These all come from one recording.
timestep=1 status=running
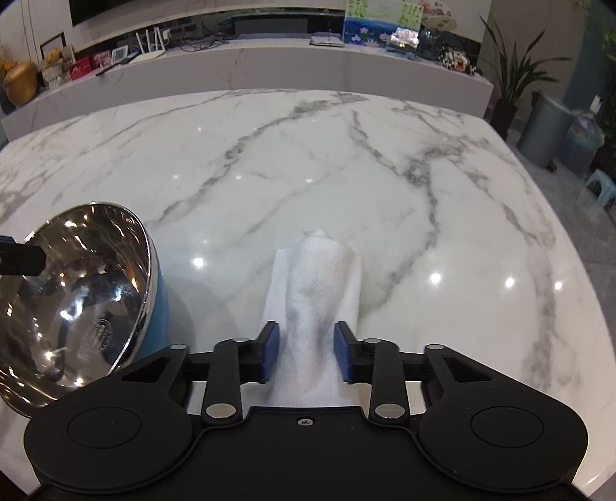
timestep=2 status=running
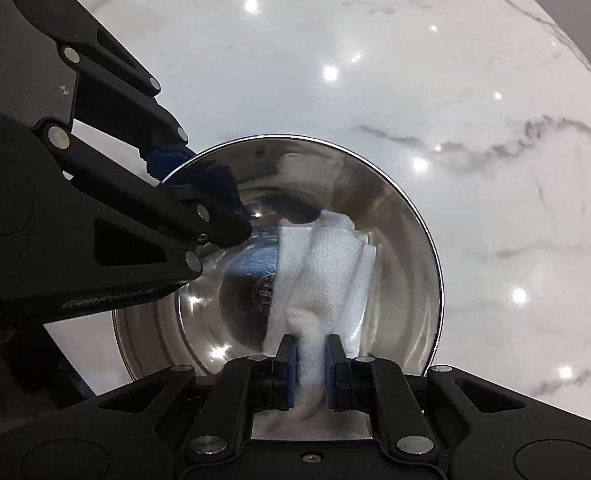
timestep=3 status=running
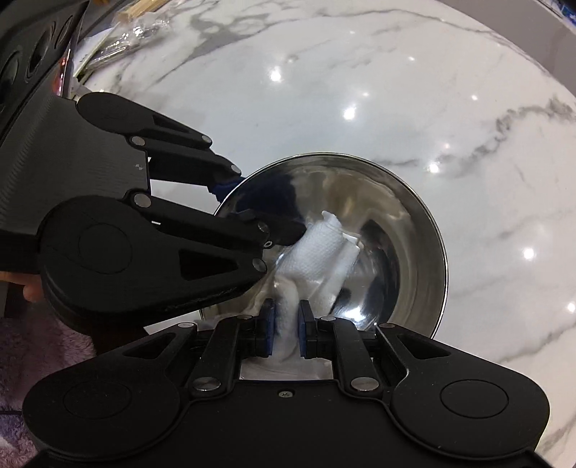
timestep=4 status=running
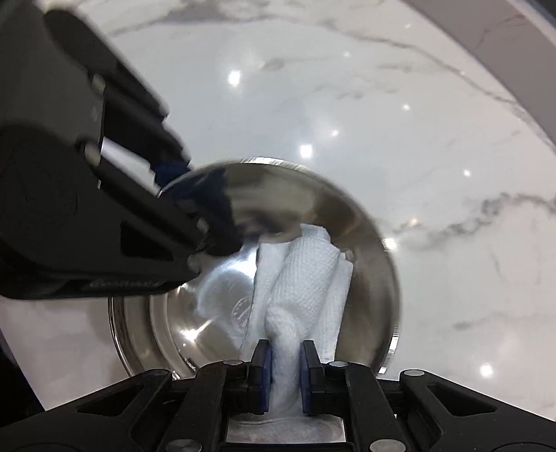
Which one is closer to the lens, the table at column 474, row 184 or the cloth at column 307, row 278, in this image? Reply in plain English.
That's the cloth.

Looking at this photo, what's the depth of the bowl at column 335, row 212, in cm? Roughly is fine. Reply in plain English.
That's 15 cm.

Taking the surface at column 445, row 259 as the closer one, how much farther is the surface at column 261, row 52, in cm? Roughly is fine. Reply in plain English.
Something like 6 cm.

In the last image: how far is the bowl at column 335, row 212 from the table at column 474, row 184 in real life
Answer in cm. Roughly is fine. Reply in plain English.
My estimate is 21 cm.

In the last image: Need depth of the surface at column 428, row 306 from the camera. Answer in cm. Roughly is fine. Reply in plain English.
The surface at column 428, row 306 sits about 24 cm away.

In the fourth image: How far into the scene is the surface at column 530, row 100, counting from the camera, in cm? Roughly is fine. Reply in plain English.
The surface at column 530, row 100 sits about 98 cm away.

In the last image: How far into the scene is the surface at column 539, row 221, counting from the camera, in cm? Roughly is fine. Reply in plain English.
I'd say 29 cm.

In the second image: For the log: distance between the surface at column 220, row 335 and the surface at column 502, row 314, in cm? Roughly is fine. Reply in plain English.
roughly 18 cm

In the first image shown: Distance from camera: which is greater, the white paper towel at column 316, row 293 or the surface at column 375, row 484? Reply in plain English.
Looks like the white paper towel at column 316, row 293.

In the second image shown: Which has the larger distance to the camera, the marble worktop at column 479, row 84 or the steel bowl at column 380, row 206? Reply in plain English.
The marble worktop is farther.

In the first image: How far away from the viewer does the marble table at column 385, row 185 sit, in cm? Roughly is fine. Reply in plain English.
Approximately 26 cm.

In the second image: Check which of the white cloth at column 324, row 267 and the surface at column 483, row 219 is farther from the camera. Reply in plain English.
The surface at column 483, row 219 is more distant.

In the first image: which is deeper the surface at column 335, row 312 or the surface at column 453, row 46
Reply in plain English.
That would be the surface at column 453, row 46.

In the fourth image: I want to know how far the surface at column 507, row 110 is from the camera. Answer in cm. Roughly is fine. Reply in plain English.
35 cm from the camera.

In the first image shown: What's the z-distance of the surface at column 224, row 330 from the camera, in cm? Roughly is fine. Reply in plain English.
Somewhere near 17 cm.

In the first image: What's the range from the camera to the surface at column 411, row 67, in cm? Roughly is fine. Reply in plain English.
Estimated at 102 cm.

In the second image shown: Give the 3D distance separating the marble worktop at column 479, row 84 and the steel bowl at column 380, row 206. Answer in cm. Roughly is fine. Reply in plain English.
Around 18 cm.

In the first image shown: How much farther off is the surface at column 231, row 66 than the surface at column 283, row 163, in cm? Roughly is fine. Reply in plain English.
80 cm.

